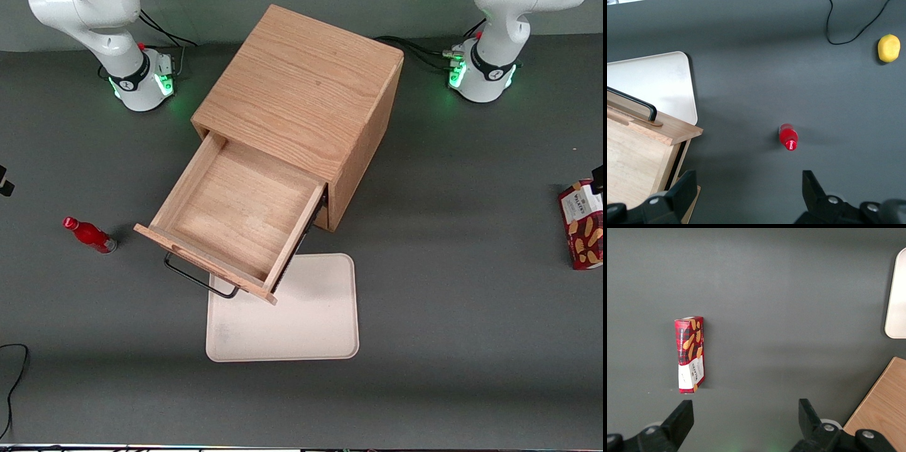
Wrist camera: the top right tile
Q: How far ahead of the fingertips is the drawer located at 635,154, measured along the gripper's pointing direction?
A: Still 27.6 cm.
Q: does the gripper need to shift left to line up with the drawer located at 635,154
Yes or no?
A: Yes
